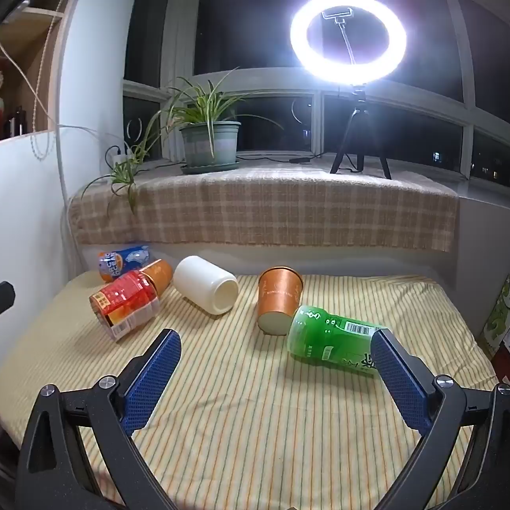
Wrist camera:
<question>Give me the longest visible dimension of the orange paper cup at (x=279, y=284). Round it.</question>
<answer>Somewhere around 10 centimetres.</answer>
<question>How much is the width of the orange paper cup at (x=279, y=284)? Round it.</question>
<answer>The orange paper cup at (x=279, y=284): about 6 centimetres.</answer>
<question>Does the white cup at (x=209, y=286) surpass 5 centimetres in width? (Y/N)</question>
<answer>Y</answer>
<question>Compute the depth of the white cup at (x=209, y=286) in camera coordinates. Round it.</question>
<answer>It's 35 centimetres away.</answer>
